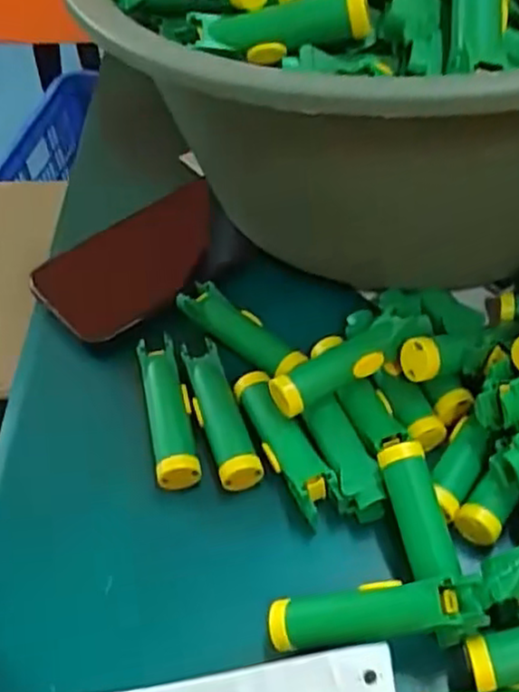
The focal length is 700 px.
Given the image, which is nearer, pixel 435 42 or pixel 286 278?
pixel 435 42

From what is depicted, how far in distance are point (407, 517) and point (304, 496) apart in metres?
0.044

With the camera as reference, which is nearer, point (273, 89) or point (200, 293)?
point (273, 89)

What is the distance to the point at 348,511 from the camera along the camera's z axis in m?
0.298

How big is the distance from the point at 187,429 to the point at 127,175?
0.798 feet

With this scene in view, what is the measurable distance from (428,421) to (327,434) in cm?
4.7

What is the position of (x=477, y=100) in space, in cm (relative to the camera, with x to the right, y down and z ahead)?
(7.2, -8.0, 23.4)

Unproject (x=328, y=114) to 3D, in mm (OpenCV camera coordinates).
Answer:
(24, -79, 249)

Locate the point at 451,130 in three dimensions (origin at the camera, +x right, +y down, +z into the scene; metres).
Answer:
(0.070, -0.077, 0.255)

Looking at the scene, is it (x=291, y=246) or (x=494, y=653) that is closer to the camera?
(x=494, y=653)

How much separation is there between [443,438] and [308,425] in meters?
0.064

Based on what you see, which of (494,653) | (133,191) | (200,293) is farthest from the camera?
(133,191)

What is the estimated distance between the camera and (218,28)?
0.304m

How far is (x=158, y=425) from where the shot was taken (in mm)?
339

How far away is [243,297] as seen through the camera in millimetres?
398

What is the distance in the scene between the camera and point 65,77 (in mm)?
1334

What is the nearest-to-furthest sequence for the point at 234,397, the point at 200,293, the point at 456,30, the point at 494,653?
the point at 494,653, the point at 456,30, the point at 234,397, the point at 200,293

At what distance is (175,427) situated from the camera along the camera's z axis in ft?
1.101

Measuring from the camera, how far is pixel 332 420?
325mm

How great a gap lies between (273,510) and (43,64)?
3.945ft

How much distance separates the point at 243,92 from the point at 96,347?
173 millimetres

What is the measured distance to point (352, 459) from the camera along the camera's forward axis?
1.071 ft

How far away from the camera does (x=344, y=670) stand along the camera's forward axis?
236 mm
